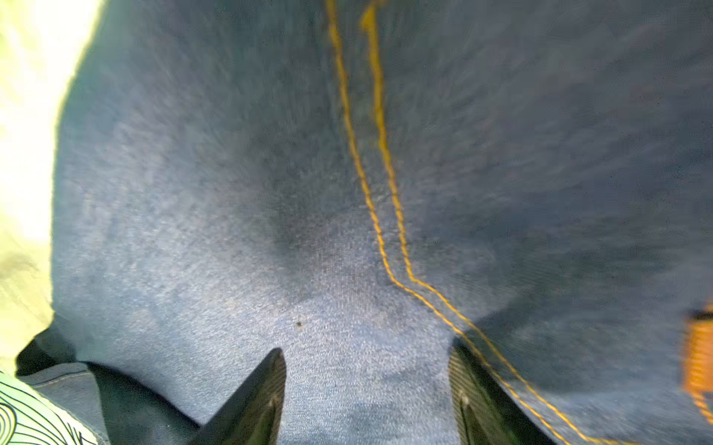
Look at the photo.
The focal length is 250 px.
Prompt: How far back is pixel (106, 291) relative to pixel (364, 397), as seen by the camera?
Response: I'd say 21 millimetres.

Prompt: Find the real distance, not the image one, between pixel (106, 291) and pixel (409, 166).
Response: approx 187 millimetres

Prompt: For this image, determine the depth of pixel (118, 201).
Response: It's roughly 103 millimetres from the lens.

